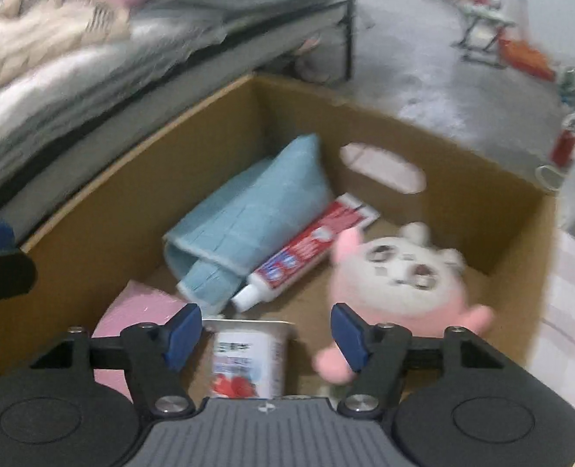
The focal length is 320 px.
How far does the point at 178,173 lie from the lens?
0.856 ft

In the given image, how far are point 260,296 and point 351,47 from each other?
4.086ft

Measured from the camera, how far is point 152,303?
24.8 cm

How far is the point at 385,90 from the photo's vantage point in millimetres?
1203

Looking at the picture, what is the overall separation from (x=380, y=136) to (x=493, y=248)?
0.13 meters

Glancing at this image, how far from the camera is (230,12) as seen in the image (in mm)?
566

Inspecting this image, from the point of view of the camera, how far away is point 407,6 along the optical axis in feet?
6.55

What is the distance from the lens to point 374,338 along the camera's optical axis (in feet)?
0.31

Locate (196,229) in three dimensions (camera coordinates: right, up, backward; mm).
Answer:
(-79, 4, -275)

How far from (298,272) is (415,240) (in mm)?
102

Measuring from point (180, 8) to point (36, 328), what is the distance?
2.014 ft

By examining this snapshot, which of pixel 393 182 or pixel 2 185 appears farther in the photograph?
pixel 2 185

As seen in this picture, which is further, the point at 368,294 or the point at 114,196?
the point at 114,196

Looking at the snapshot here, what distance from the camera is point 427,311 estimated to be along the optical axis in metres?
0.18

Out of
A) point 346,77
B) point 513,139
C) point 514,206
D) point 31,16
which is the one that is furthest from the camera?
point 346,77

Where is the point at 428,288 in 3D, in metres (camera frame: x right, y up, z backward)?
(0.086, -0.033, -0.182)

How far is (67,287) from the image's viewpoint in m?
0.21

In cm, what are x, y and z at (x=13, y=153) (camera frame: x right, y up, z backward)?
(-45.5, 13.5, -38.6)

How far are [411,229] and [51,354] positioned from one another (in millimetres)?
264

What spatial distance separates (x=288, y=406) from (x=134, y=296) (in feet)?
0.77

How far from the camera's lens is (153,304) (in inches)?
9.71

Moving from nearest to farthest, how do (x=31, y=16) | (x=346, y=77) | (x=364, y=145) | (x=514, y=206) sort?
(x=514, y=206)
(x=364, y=145)
(x=31, y=16)
(x=346, y=77)

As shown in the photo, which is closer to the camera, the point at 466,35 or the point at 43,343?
the point at 43,343
